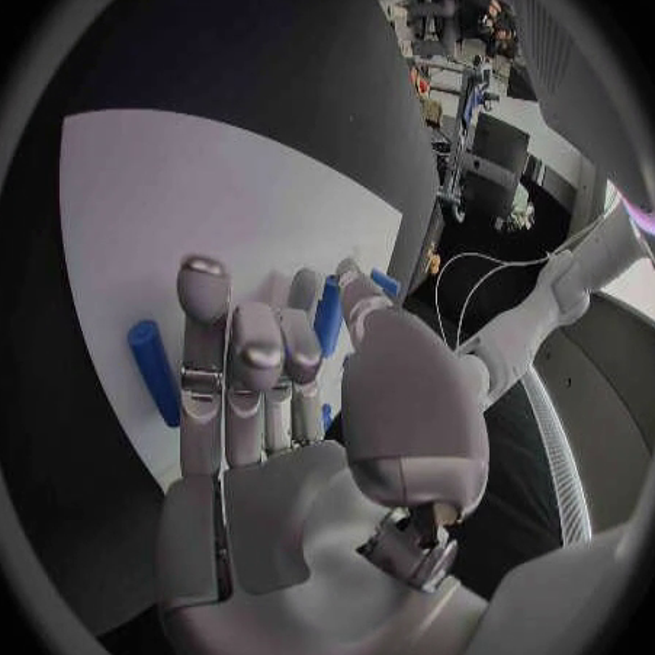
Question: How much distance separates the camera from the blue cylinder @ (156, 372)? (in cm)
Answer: Its depth is about 6.6 cm.

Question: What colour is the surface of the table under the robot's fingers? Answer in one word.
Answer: White

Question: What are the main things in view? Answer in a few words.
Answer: Robot hand, blue cylinders, table, robot arm, cables

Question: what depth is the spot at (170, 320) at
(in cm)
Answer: It's roughly 7.8 cm from the lens.

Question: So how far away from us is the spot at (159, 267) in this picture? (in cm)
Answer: About 6.6 cm.

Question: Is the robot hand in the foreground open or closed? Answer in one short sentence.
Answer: The robot hand is open.

